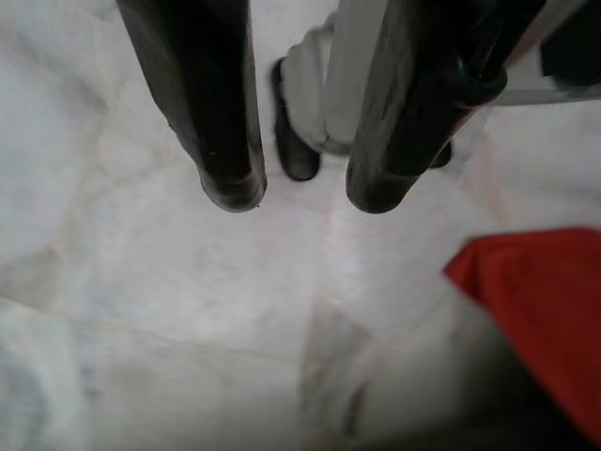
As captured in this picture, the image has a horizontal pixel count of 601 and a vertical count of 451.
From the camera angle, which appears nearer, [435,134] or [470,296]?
[435,134]

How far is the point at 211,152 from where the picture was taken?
69 mm

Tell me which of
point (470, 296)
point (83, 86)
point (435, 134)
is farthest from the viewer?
point (470, 296)

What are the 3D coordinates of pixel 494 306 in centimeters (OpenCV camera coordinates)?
(28.6, 12.3, 55.4)

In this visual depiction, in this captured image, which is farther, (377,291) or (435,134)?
(377,291)

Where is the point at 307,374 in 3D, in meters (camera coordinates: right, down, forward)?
(0.006, 0.253, 0.626)

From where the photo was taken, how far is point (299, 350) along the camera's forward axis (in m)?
0.621

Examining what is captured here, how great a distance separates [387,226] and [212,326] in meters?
0.331

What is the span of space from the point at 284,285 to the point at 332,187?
180 mm

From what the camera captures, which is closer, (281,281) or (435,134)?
(435,134)

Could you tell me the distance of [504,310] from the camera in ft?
1.756

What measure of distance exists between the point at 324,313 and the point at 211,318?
0.185 m

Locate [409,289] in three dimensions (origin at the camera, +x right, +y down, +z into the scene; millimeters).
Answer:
(183, 113, 641)

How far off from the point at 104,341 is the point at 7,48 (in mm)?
466

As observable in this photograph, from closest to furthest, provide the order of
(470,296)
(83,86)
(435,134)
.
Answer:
(435,134) → (83,86) → (470,296)

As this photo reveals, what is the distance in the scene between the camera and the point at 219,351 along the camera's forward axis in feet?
1.988

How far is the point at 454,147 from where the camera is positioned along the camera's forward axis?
637mm

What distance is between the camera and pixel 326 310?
62.3cm

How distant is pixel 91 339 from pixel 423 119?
2.169ft

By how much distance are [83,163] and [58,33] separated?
0.643 feet

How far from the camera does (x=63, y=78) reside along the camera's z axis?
55.8cm

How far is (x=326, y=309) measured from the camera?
24.52 inches

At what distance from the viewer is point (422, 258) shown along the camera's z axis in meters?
0.638
